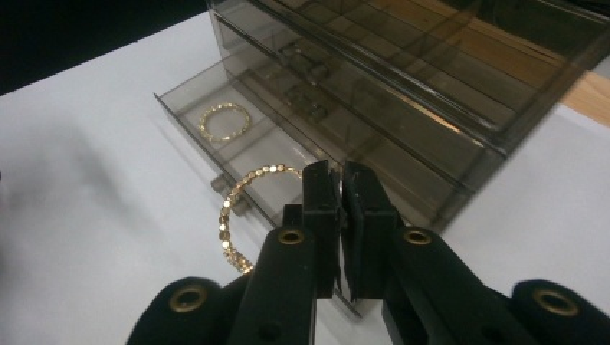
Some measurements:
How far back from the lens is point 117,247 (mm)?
approx. 215 millimeters

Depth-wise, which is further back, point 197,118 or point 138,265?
point 197,118

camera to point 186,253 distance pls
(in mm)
approx. 213 millimeters

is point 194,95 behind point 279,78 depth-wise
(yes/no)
yes

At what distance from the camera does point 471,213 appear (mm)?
approx. 223 millimeters

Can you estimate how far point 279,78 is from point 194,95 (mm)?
approx. 95 millimeters

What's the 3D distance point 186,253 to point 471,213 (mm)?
approx. 202 millimeters

